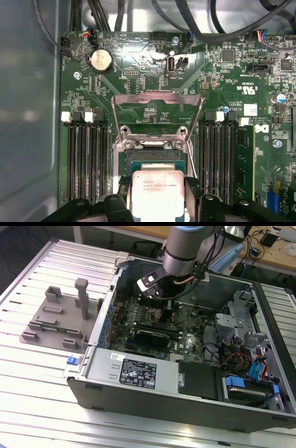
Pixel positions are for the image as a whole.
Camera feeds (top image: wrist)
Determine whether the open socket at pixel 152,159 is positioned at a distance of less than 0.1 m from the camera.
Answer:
No.
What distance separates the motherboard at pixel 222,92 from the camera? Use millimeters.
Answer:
179
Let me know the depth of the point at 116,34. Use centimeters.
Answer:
18.0
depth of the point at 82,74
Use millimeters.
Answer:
178
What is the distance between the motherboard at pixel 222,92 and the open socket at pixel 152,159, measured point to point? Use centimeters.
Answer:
9.3
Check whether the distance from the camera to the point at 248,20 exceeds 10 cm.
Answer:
Yes.
